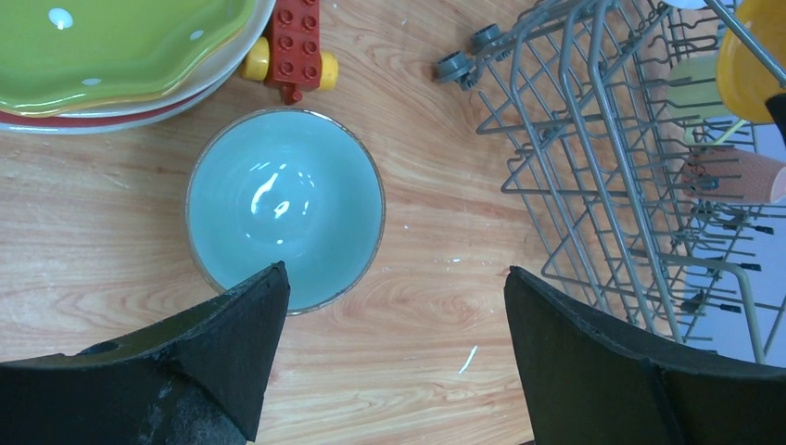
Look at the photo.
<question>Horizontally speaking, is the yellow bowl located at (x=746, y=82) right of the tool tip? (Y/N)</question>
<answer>Y</answer>
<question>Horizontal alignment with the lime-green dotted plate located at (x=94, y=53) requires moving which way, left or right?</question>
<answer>left</answer>
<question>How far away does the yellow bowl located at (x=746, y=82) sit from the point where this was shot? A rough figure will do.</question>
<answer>32 centimeters</answer>
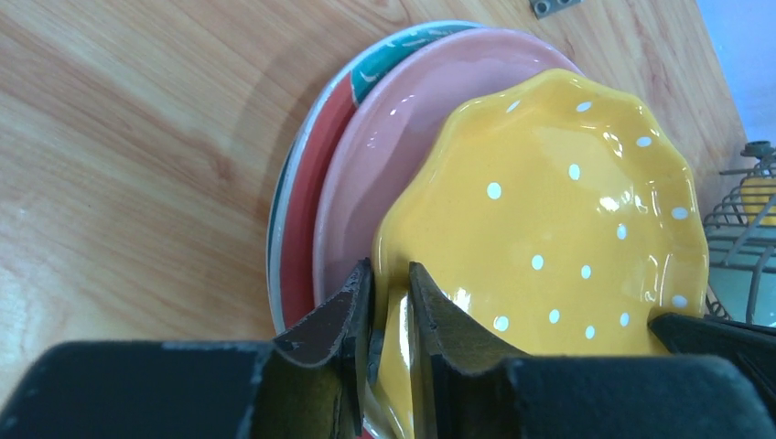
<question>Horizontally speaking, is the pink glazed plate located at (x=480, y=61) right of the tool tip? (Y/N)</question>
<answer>Y</answer>
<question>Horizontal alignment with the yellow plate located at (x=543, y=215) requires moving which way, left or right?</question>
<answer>right</answer>
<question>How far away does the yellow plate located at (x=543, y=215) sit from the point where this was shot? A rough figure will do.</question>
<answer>18 centimeters</answer>
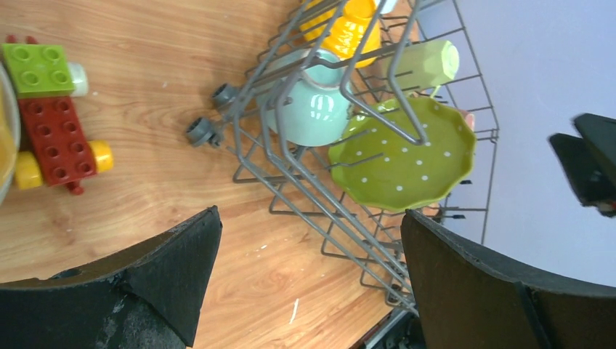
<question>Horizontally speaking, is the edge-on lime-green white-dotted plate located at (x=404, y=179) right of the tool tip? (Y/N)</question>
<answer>Y</answer>
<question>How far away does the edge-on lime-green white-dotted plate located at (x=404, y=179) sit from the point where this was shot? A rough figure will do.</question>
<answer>40 centimeters</answer>
